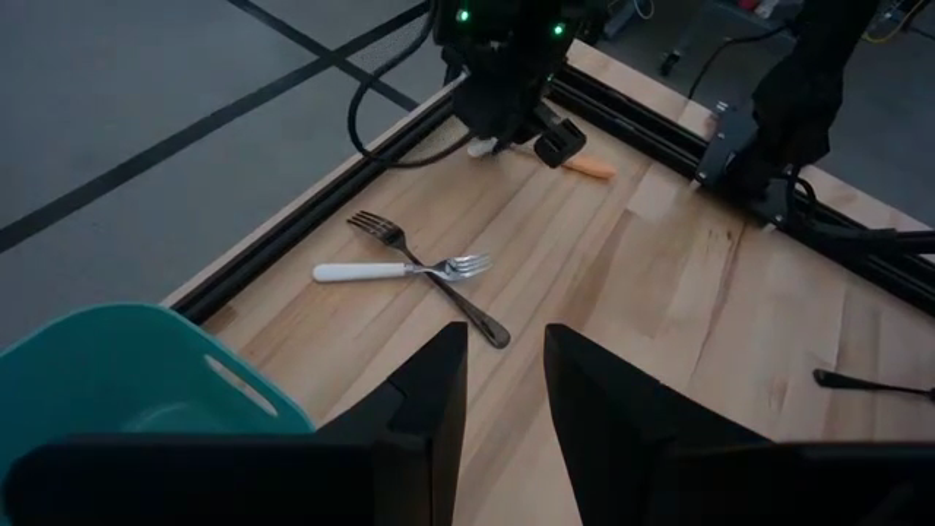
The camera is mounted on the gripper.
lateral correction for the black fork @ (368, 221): left
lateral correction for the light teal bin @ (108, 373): left
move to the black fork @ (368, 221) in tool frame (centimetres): 11.5 left, 6.5 down and 37.1 forward
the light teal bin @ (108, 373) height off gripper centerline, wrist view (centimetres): 11.1 down
